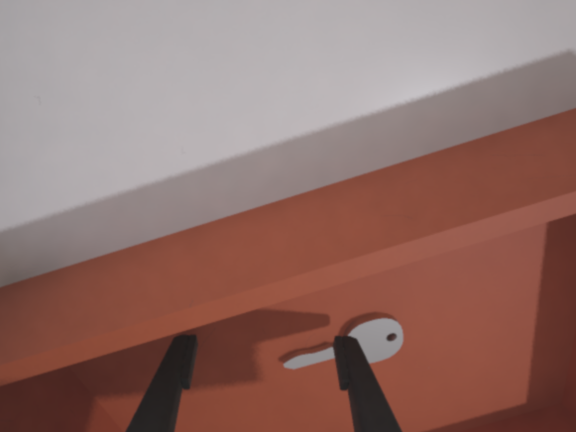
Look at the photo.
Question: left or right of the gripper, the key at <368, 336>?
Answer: Confirmed: right.

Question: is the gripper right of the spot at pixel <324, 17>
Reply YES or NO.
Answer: NO

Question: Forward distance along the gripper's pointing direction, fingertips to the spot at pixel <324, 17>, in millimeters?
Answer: Looks like 26 mm.

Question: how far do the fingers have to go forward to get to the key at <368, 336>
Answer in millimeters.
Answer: Approximately 6 mm.

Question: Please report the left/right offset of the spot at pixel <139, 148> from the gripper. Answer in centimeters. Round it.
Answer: Something like 3 cm left.

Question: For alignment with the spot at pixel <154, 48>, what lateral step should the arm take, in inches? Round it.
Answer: From here, 1 in left.

